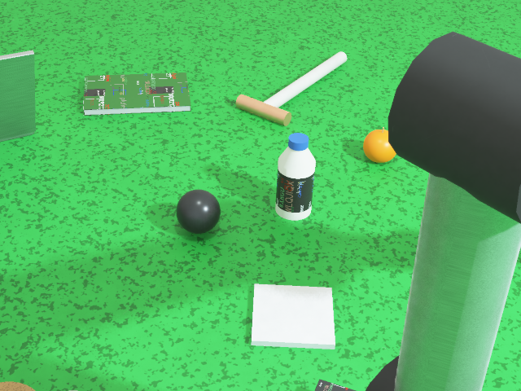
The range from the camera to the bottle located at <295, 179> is 117.1 centimetres.
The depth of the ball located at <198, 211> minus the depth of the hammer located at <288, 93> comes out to -37.0 centimetres.
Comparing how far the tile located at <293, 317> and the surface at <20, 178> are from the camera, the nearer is the tile located at <293, 317>.
